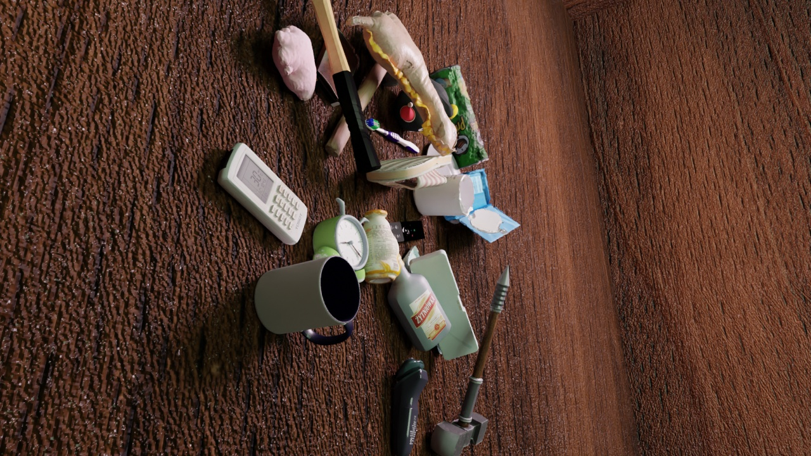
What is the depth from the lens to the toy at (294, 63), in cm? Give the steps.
Opposite edges: (287, 26), (304, 100)
Actual size parallel to the image plane ≈ 10.5 cm
Size in pixels = √((304 - 287)² + (100 - 26)²) = 76 px
Focal length ≈ 580 px
Depth = focal length × actual size / size in pixels = 580 × 10.5 / 76 = 80.1 cm
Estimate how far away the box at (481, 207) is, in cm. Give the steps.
Opposite edges: (465, 173), (505, 235)
Actual size parallel to the image plane ≈ 15.7 cm
Size in pixels = √((505 - 465)² + (235 - 173)²) = 74 px
Depth = focal length × actual size / size in pixels = 580 × 15.7 / 74 = 123.1 cm
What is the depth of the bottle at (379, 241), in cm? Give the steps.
Opposite edges: (380, 209), (382, 284)
Actual size parallel to the image plane ≈ 11.3 cm
Size in pixels = √((382 - 380)² + (284 - 209)²) = 75 px
Depth = focal length × actual size / size in pixels = 580 × 11.3 / 75 = 87.4 cm
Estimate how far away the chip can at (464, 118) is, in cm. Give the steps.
Opposite edges: (444, 67), (473, 165)
Actual size parallel to the image plane ≈ 22.6 cm
Size in pixels = √((473 - 444)² + (165 - 67)²) = 102 px
Depth = focal length × actual size / size in pixels = 580 × 22.6 / 102 = 128.5 cm
